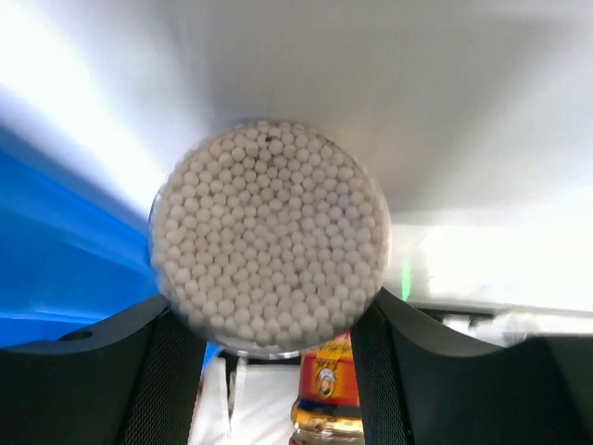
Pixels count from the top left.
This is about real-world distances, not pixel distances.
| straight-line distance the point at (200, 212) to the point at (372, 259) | 4.6 cm. |
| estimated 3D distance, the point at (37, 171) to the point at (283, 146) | 9.8 cm. |
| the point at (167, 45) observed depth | 7.2 cm. |
